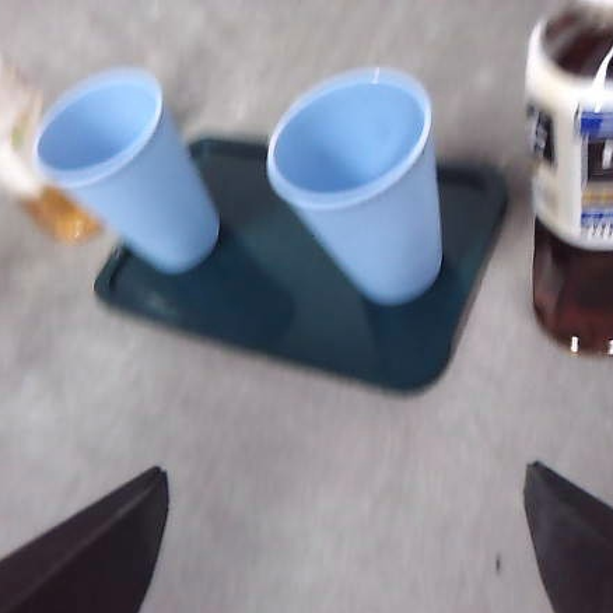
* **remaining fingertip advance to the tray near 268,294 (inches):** 11.5
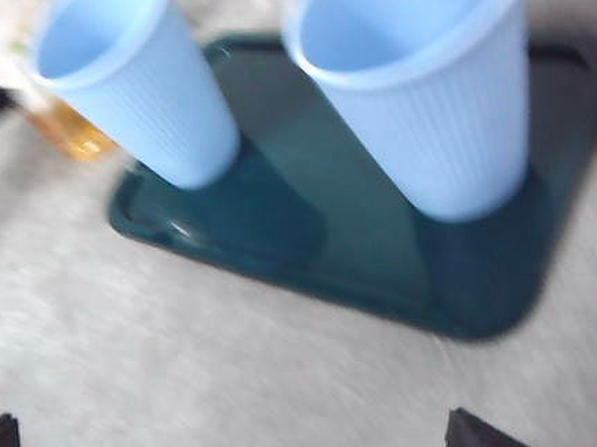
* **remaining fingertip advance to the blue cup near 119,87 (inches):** 8.6
